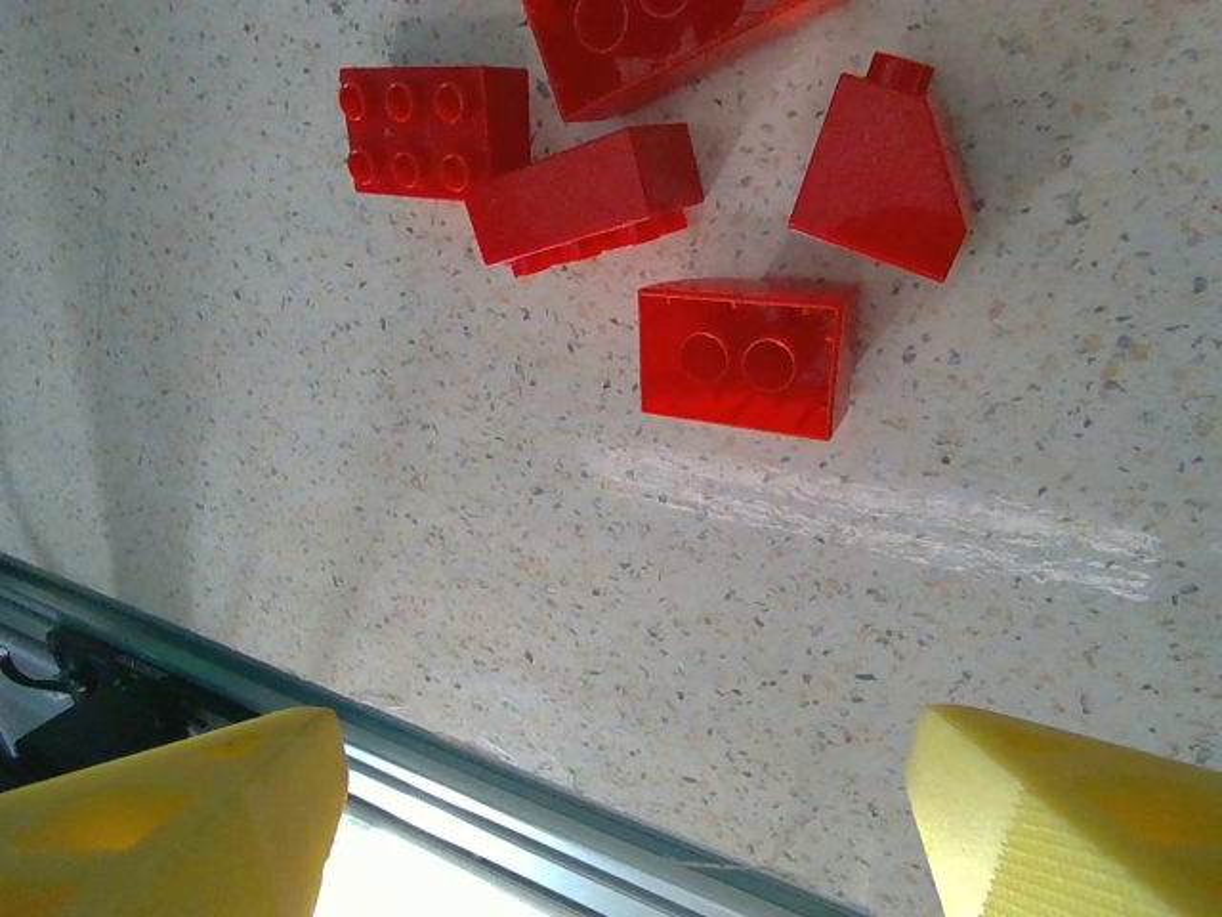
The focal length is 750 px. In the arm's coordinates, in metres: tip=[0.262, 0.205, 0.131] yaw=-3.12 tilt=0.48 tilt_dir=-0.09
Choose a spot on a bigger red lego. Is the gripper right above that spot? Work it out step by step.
Bigger red lego: pixel (884, 195)
Spot straight below the gripper: (841, 432)
Error right in the image ≈ 0.009 m
Error up in the image ≈ 0.060 m
Image right, in the arm's axes = (cos(yaw), sin(yaw)) = (cos(-3.12), sin(-3.12)) = (-1.000, -0.022)
Image up, in the arm's axes = (-sin(yaw), cos(yaw)) = (0.022, -1.000)
Move = error right × image right + error up × image up = 0.009 × (-1.000, -0.022) + 0.060 × (0.022, -1.000) = (-0.008, -0.060) m
Goal = tip + move = (0.262, 0.205) + (-0.008, -0.060) = (0.254, 0.145) m
Length of the move = √((-0.008)² + (-0.060)²) = 0.061 m
Lined up (within 0.02 m)? 0.061 ≥ 0.02, so no
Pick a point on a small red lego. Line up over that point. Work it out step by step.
Small red lego: pixel (753, 354)
Spot straight below the gripper: (841, 432)
Error right in the image ≈ -0.017 m
Error up in the image ≈ 0.024 m
Image right, in the arm's axes = (cos(yaw), sin(yaw)) = (cos(-3.12), sin(-3.12)) = (-1.000, -0.022)
Image up, in the arm's axes = (-sin(yaw), cos(yaw)) = (0.022, -1.000)
Move = error right × image right + error up × image up = -0.017 × (-1.000, -0.022) + 0.024 × (0.022, -1.000) = (0.018, -0.024) m
Goal = tip + move = (0.262, 0.205) + (0.018, -0.024) = (0.280, 0.181) m
Length of the move = √(0.018² + (-0.024)²) = 0.030 m
Lined up to begin with (within 0.02 m)? 0.030 ≥ 0.02, so no
